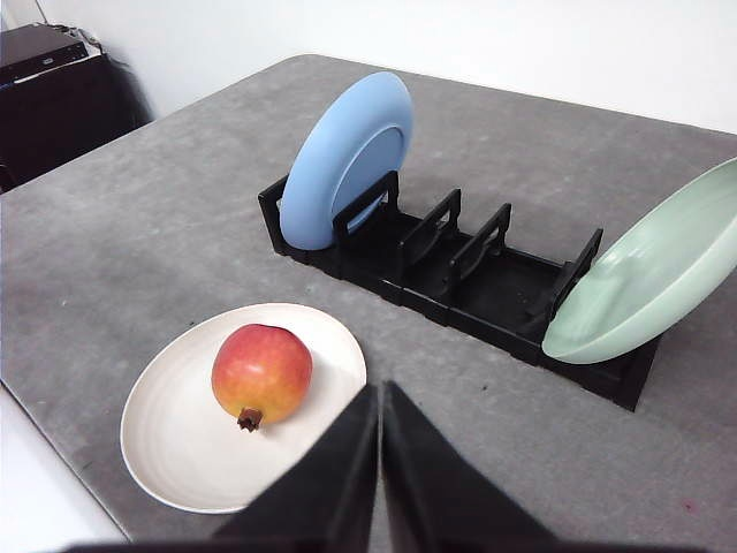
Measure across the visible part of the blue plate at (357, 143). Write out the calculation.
Actual span ≈ 18.0 cm
Edge pixels: (282, 229), (406, 90)
Apparent span = √((406 − 282)² + (229 − 90)²) = 186 px
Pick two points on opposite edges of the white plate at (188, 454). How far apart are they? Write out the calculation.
Actual span ≈ 20.0 cm
Edge pixels: (145, 490), (323, 312)
Apparent span = √((323 − 145)² + (490 − 312)²) = 252 px
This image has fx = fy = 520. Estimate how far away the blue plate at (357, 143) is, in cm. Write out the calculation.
Depth = focal length × actual span ÷ apparent span = 520 × 18.0 ÷ 186 = 50.3 cm
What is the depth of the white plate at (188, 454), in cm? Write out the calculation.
Depth = focal length × actual span ÷ apparent span = 520 × 20.0 ÷ 252 = 41.3 cm
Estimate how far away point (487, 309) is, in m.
0.490
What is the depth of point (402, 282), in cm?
49.9
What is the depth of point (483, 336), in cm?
47.0
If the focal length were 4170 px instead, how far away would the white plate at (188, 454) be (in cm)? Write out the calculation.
Depth = focal length × actual span ÷ apparent span = 4170 × 20.0 ÷ 252 = 331.0 cm
